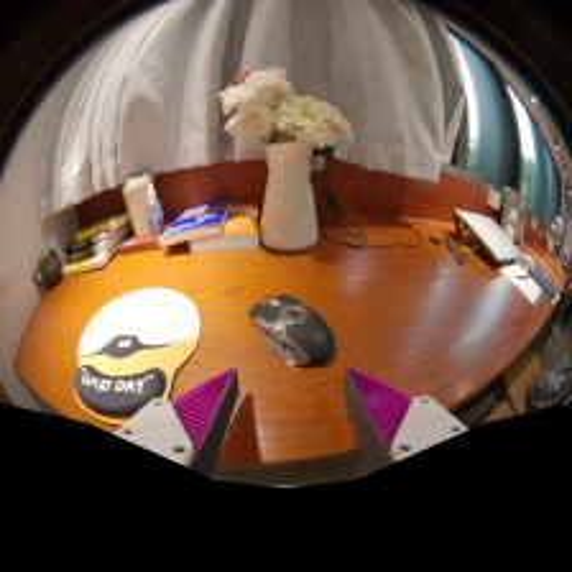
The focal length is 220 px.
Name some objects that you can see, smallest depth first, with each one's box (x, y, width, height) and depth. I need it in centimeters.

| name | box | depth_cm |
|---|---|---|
| mouse pad | [74, 289, 125, 135] | 23.1 |
| black computer mouse | [250, 294, 85, 71] | 24.5 |
| white flower | [276, 97, 76, 51] | 27.5 |
| white flower | [225, 102, 48, 41] | 29.9 |
| white vase | [260, 140, 59, 110] | 41.4 |
| clear plastic bottle | [148, 181, 15, 54] | 44.0 |
| book | [158, 199, 72, 49] | 45.8 |
| book | [189, 204, 71, 49] | 46.2 |
| book | [117, 235, 41, 20] | 47.0 |
| black cable | [312, 156, 112, 94] | 54.2 |

